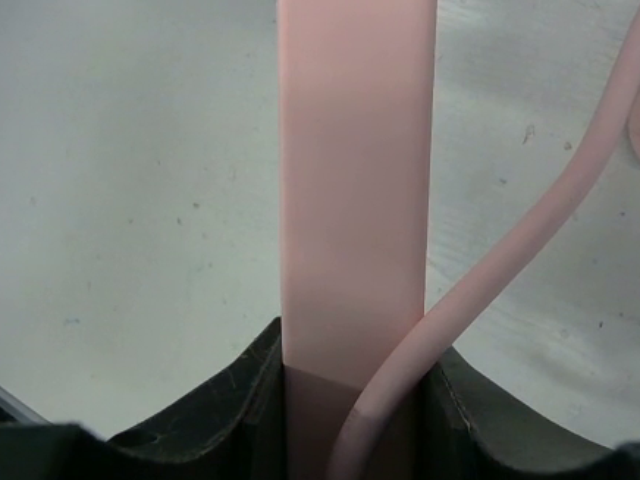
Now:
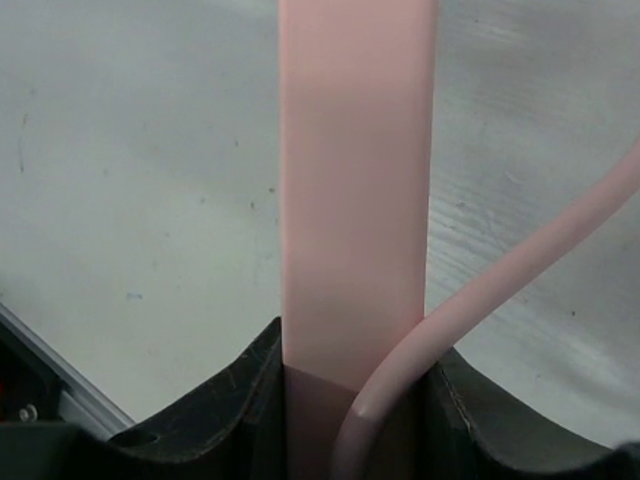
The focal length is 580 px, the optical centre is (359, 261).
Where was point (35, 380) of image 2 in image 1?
out of view
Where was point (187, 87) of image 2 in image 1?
[107, 105]
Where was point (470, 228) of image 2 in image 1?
hidden
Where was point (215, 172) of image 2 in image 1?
[142, 190]
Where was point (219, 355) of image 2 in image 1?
[162, 377]
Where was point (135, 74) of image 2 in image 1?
[54, 95]
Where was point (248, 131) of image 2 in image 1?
[172, 145]
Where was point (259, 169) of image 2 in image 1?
[186, 183]
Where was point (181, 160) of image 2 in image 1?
[107, 180]
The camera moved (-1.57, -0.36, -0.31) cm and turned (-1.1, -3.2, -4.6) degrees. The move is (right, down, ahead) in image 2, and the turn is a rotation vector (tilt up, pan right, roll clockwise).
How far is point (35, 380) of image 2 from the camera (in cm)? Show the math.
In image 1: out of view, so can't triangulate
Depth ~ 41.2 cm
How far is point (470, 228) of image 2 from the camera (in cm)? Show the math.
In image 1: hidden, so can't triangulate
Depth ~ 24.1 cm
